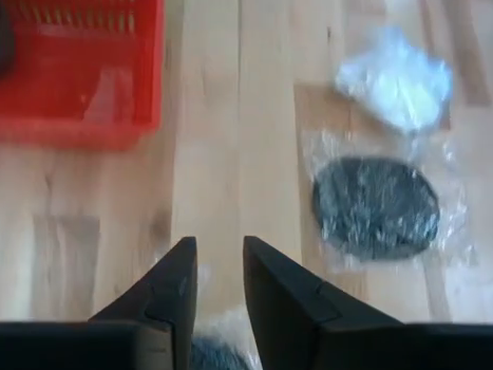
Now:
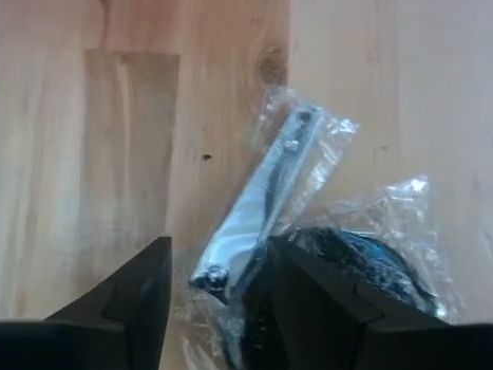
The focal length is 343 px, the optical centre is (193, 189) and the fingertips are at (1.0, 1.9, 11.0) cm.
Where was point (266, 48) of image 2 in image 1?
[157, 212]
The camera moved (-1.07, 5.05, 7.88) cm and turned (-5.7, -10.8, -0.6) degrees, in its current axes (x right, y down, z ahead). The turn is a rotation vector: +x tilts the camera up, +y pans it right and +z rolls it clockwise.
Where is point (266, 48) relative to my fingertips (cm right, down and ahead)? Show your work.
In image 1: (157, 212)
Lens distortion: small
Corrected for the turn = (157, 212) rotated by (5.7, 10.8, 0.6) degrees = (222, 178)
Shift in y = 178 - 48 = 130 px
Pixels from centre = 178 - 189 = -11 px
Depth = (focal length * move down - pixels from centre * move ahead) / shift = (343 * 5.05 - (-11) * 7.88) / 130 = (1732.15 - (-86.68)) / 130 = 1818.83 / 130 = 14.0 cm
Right of the camera = (x - centre x) * depth / focal length = (266 - 193) * 14.0 / 343 = 3.0 cm
Down from the camera = (y - centre y) * depth / focal length = (48 - 189) * 14.0 / 343 = -5.8 cm
Offset = (right, down, depth) - fingertips = (3.0, -5.8, 14.0) - (1.0, 1.9, 11.0) = (2.0, -7.7, 3.0) cm
Would the fingertips close on that exact spot? no
